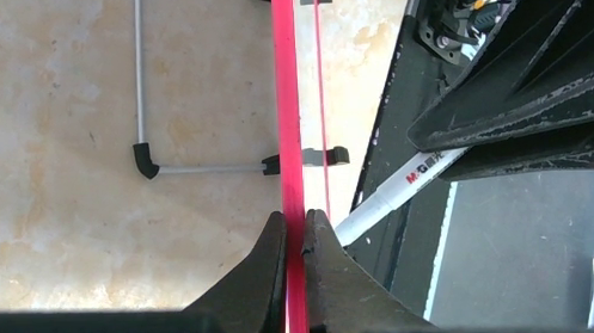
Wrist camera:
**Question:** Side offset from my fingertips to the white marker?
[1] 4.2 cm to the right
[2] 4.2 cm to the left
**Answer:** 1

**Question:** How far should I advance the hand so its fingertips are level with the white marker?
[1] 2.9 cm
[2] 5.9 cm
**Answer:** 1

